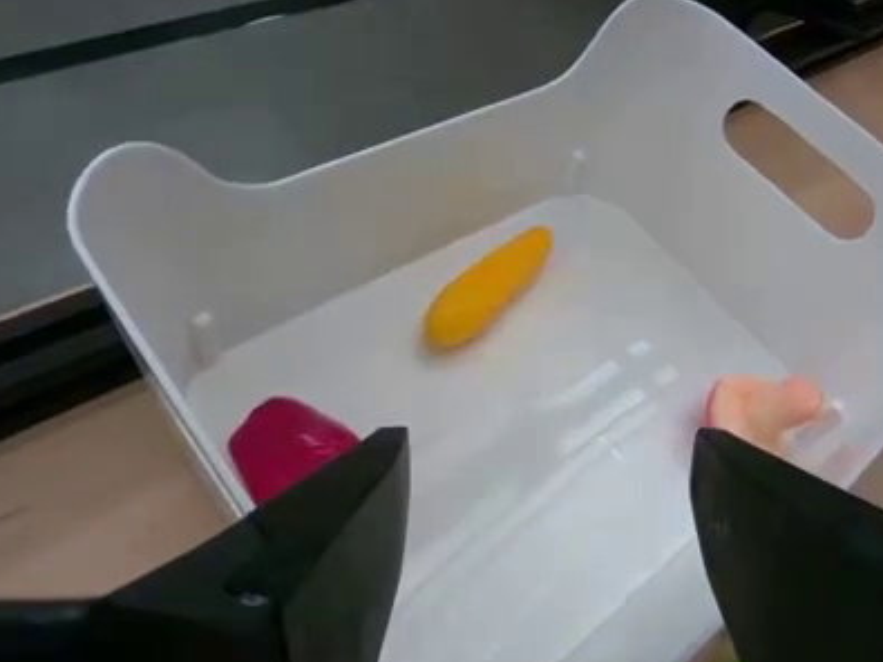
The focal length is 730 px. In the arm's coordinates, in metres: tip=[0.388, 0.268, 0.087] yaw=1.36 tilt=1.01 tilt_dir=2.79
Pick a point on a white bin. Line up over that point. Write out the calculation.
White bin: at (271, 280)
Spot straight below the gripper: (450, 631)
Gap right in the picture: about -0.059 m
Gap up in the picture: about 0.084 m
Picture right, in the arm's axes = (cos(yaw), sin(yaw)) = (cos(1.36), sin(1.36)) = (0.209, 0.978)
Picture up, in the arm's axes = (-sin(yaw), cos(yaw)) = (-0.978, 0.209)
Move = gap right * picture right + gap up * picture up = -0.059 * (0.209, 0.978) + 0.084 * (-0.978, 0.209) = (-0.094, -0.040) m
New position = tip + move = (0.388, 0.268) + (-0.094, -0.040) = (0.294, 0.228) m
Distance to move = sqrt((-0.094)^2 + (-0.040)^2) = 0.102 m
Already lined up (within 0.02 m)? 0.102 >= 0.02, so no
